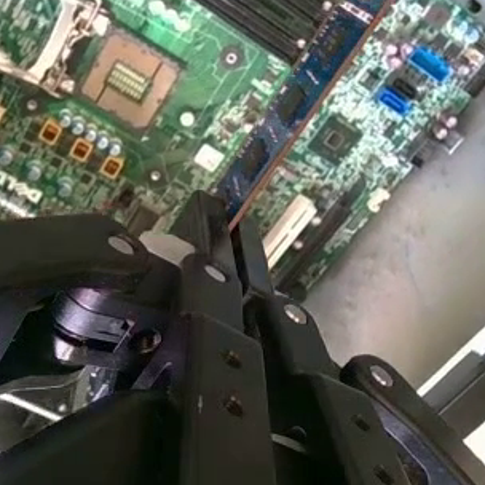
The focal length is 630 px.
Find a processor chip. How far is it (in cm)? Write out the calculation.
Pixel: (130, 80)
Endpoints: (96, 59), (163, 100)
Span in pixels = √((163 - 96)² + (100 - 59)²) = 79 px
Physical span ≈ 3.9 cm
Distance = focal length × physical span / span in pixels = 630 × 3.9 / 79 = 31.1 cm
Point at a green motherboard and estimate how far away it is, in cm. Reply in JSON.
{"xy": [161, 83], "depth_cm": 32.3}
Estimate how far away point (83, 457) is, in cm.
7.3
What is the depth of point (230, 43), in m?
0.316
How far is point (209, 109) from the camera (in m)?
0.333
